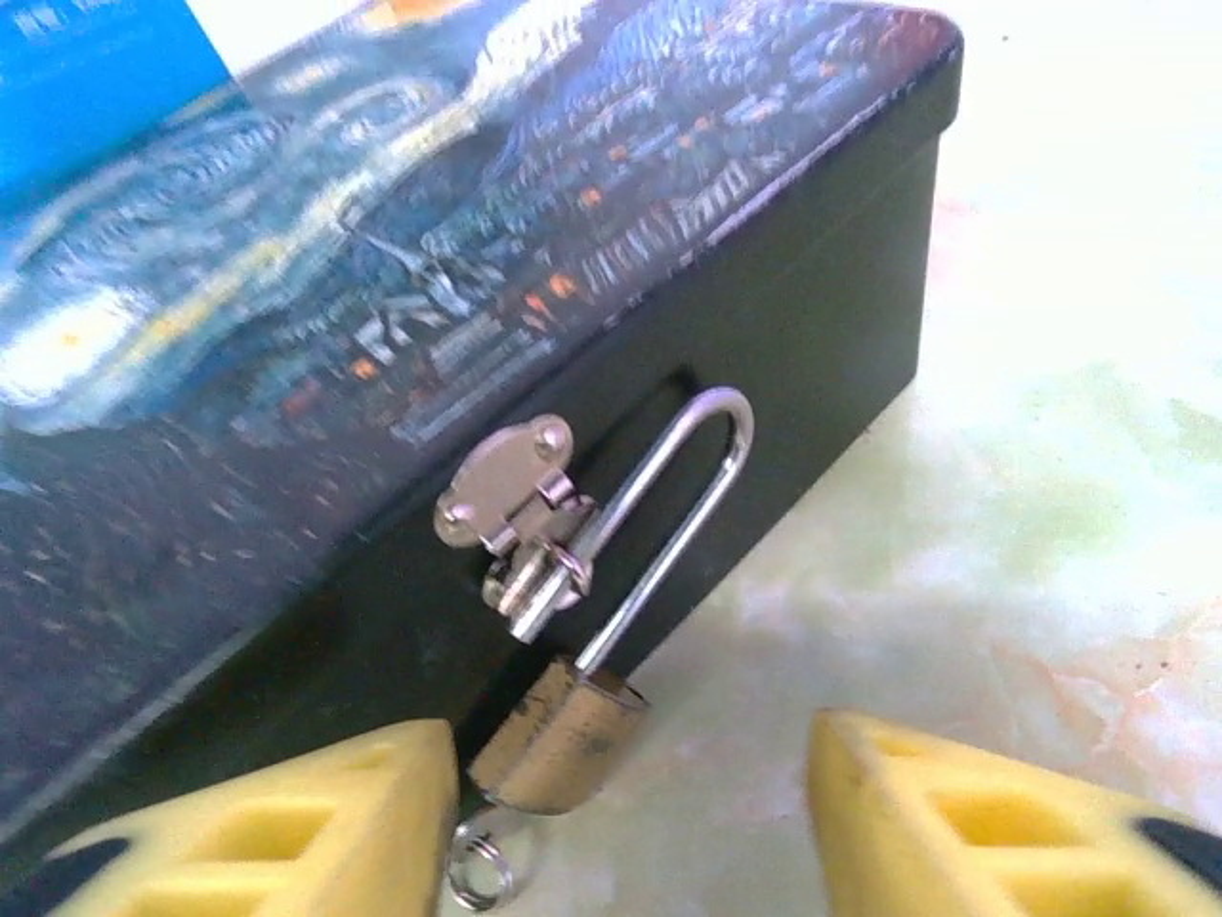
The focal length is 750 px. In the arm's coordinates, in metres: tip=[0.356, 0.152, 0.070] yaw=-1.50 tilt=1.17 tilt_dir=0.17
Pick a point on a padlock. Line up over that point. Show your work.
Padlock: pixel (554, 736)
Going straight down, the gripper lands at: (705, 865)
Error right in the picture: about -0.020 m
Error up in the picture: about 0.015 m
Picture right, in the arm's axes = (cos(yaw), sin(yaw)) = (cos(-1.50), sin(-1.50)) = (0.071, -0.997)
Picture up, in the arm's axes = (-sin(yaw), cos(yaw)) = (0.997, 0.071)
Move = error right * picture right + error up * picture up = -0.020 * (0.071, -0.997) + 0.015 * (0.997, 0.071) = (0.014, 0.021) m
New position = tip + move = (0.356, 0.152) + (0.014, 0.021) = (0.370, 0.173) m
Length of the move = sqrt(0.014^2 + 0.021^2) = 0.025 m
Lined up before the move (within 0.02 m)? 0.025 >= 0.02, so no
